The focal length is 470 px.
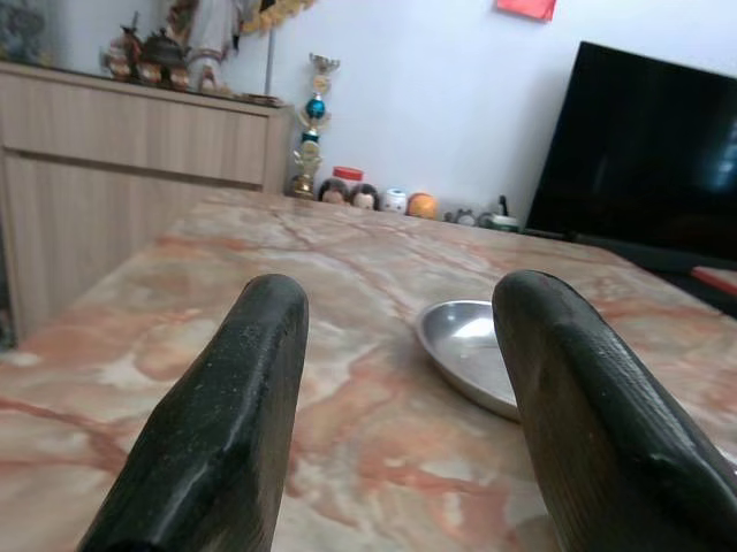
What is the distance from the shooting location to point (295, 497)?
26.2 cm

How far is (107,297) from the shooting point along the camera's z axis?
44.8 centimetres

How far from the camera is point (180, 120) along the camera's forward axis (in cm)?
101.6

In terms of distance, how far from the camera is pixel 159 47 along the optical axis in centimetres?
105.0

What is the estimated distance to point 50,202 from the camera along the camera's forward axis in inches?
42.42

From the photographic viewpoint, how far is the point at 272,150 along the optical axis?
1127 millimetres

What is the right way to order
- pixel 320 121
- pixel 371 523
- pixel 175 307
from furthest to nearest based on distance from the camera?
1. pixel 320 121
2. pixel 175 307
3. pixel 371 523

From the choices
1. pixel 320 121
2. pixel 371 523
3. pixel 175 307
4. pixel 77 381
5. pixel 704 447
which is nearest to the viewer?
pixel 704 447

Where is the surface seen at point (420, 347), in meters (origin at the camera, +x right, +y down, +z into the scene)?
(0.047, 0.070, 0.457)

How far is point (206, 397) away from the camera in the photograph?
6.1cm

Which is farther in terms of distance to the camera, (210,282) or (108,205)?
(108,205)

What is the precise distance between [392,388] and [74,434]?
0.722 feet

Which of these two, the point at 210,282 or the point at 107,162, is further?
the point at 107,162

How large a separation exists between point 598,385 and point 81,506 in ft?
0.879

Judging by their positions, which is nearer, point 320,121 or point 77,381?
point 77,381

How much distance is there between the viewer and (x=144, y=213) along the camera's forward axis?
3.609 feet

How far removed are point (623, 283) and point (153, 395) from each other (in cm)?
78.1

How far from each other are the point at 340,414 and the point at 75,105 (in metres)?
1.000

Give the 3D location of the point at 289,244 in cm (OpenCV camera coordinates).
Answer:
(-12.2, -4.7, 69.6)

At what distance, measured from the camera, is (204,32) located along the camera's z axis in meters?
1.261

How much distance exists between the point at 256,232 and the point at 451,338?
0.380m

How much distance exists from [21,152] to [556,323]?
127.0cm

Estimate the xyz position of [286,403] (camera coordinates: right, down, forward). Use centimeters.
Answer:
(-1.4, 2.1, 7.9)
